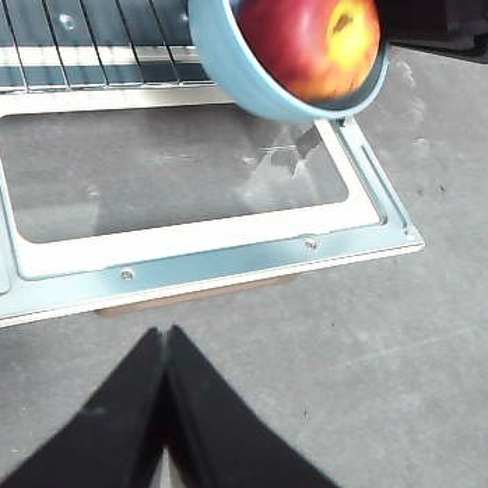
Input: Euclidean distance, fingertips → the apple?
A) 27 centimeters
B) 8 centimeters
C) 47 centimeters
D) 15 centimeters
Output: A
Input: Depth estimate for the cream Toshiba oven, please.
A) 27 centimeters
B) 43 centimeters
C) 67 centimeters
D) 107 centimeters
Output: B
Input: Check whether the end effector's approach axis comes within 5 centimeters of the cream Toshiba oven.
A) Yes
B) No
Output: B
